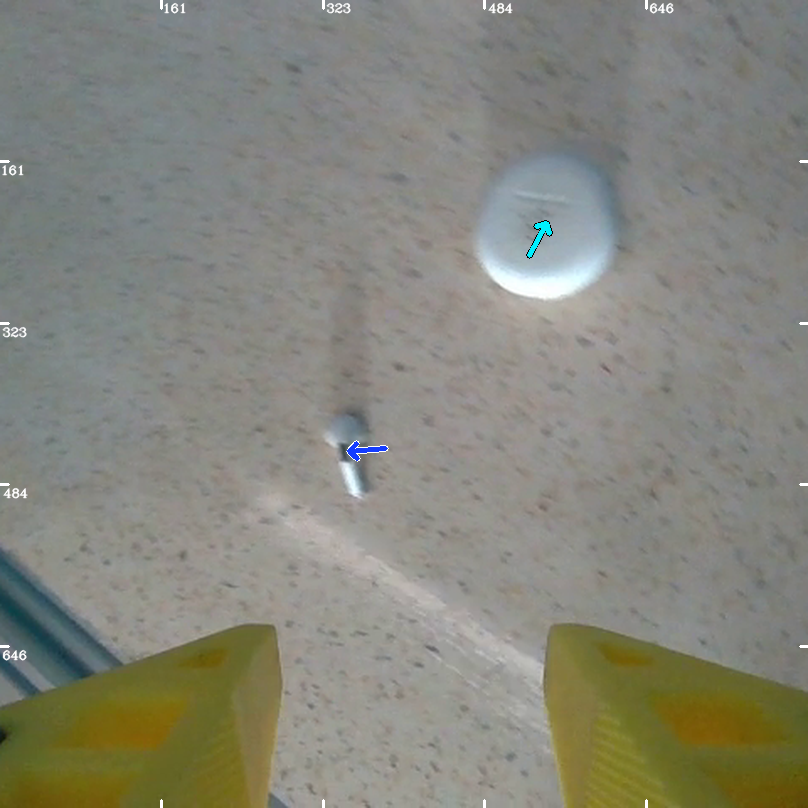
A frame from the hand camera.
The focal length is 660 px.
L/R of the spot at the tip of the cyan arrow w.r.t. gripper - Right
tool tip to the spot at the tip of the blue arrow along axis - 16 cm
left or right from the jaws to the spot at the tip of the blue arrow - Left
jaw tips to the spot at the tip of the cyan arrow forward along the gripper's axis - 15 cm
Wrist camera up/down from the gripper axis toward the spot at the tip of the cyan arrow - Up
